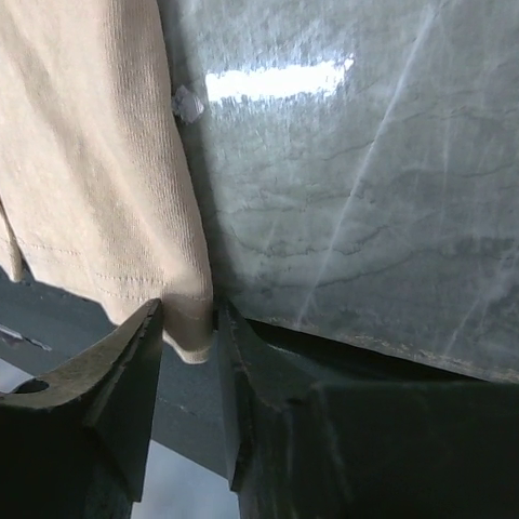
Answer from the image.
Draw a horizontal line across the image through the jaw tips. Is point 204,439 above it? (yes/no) No
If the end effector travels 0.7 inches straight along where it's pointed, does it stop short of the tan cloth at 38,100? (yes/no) Yes
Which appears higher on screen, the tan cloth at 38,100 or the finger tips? The tan cloth at 38,100
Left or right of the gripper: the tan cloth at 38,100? Left
